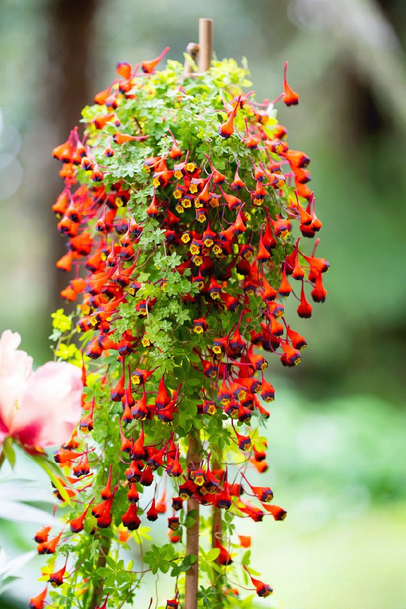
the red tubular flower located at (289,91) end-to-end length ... 4.2 cm
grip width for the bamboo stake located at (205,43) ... 1.4 cm
